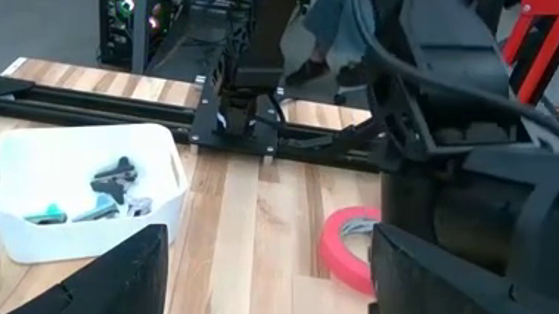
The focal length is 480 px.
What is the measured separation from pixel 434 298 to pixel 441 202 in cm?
20.7

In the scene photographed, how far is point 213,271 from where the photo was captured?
1.673ft

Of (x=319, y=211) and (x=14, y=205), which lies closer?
(x=14, y=205)

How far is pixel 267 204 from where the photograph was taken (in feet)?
2.023

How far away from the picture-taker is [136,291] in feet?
0.253

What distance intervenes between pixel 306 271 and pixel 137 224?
7.59 inches

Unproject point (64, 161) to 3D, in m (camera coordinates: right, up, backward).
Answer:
(-0.258, -0.005, -0.547)

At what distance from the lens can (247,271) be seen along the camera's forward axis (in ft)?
1.705

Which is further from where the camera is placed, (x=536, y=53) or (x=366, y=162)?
(x=366, y=162)

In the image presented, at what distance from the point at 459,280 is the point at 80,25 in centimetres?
327.5

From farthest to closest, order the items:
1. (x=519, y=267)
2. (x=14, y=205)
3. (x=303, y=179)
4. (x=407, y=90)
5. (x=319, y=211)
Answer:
(x=303, y=179) → (x=319, y=211) → (x=14, y=205) → (x=407, y=90) → (x=519, y=267)

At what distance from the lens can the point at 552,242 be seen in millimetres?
231

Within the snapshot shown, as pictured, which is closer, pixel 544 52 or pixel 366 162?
pixel 544 52

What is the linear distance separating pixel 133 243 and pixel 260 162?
600 mm

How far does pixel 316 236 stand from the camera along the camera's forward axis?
58.8 centimetres

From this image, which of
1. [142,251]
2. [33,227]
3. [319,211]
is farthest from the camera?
[319,211]

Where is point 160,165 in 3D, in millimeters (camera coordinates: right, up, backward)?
(-146, -11, -568)

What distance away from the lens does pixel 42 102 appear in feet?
2.284

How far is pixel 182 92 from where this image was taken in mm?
812

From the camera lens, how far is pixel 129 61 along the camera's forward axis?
2.450 metres

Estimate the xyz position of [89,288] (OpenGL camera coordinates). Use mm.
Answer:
(-29, -20, -70)

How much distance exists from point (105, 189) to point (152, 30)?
183.5 cm

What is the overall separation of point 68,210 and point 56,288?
1.671 feet
